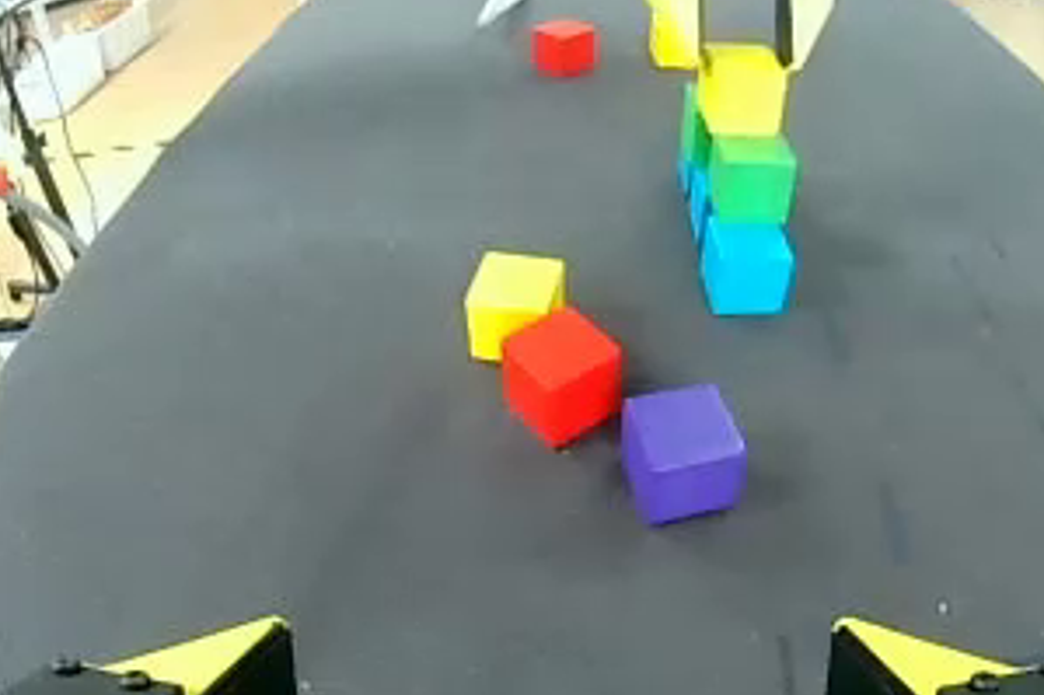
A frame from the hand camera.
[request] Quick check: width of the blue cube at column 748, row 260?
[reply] Approximately 1.5 inches.
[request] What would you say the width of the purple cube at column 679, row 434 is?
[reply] Approximately 1.4 inches.
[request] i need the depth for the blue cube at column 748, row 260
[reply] Approximately 11.2 inches.
